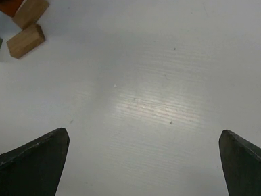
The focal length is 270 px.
Question: From the wrist camera, does the orange-red arch @ column 13, row 4 show up left or right of the gripper? Tell me briefly.
Answer: It's left for the orange-red arch @ column 13, row 4.

Question: What advance is still needed to bring the fingertips level with the tan block @ column 25, row 40? Tell me briefly.
Answer: Looks like 0.254 meters.

Question: Distance of the orange-red arch @ column 13, row 4 from the lens? Tell me briefly.
Answer: I'd say 0.432 meters.

Question: For the tan block @ column 25, row 40, what's the left/right correction for the gripper? Tell me briefly.
Answer: Maybe 0.194 meters left.

